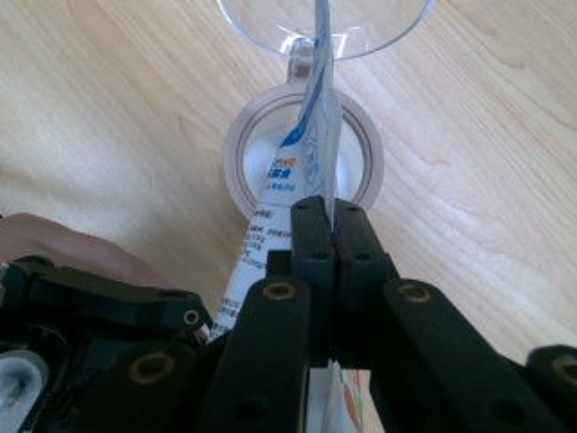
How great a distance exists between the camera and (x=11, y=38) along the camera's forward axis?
27.7 cm

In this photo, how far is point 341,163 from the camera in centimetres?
20.1

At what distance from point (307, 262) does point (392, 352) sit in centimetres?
2.4

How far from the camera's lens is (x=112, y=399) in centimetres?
5.1

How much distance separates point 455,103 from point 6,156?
326 mm

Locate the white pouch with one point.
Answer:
[302, 172]

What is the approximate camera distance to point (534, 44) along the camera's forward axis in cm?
29.5

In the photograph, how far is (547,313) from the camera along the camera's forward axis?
0.289 m

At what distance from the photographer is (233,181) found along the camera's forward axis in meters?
0.189

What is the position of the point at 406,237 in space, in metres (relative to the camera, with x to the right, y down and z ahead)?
(0.086, 0.015, 0.286)

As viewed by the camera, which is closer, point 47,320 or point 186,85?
point 47,320

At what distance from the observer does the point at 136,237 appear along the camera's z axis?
0.908ft

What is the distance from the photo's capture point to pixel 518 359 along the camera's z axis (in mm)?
287

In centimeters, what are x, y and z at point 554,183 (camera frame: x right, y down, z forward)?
(20.1, -2.5, 29.3)

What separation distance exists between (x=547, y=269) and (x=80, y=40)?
1.250 ft

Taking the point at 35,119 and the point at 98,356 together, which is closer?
the point at 98,356

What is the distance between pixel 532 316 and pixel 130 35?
1.181 feet

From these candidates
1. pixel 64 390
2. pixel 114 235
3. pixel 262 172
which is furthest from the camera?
pixel 114 235
